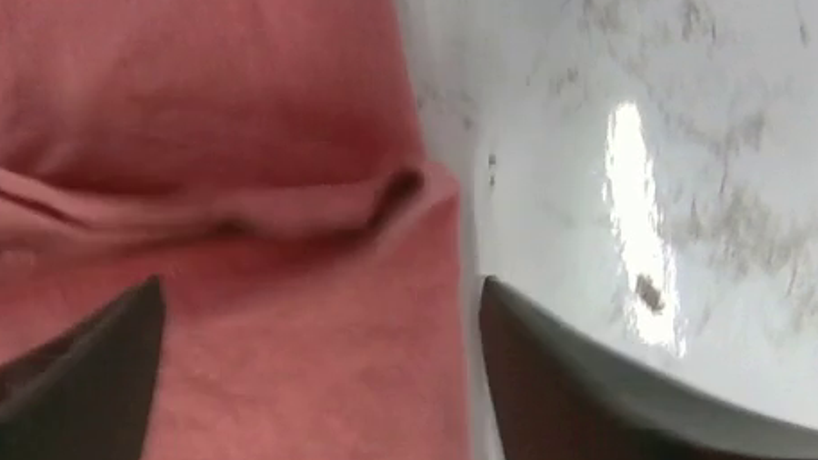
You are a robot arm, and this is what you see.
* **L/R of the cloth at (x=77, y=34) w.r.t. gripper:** Left
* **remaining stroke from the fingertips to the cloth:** 9.5 centimeters
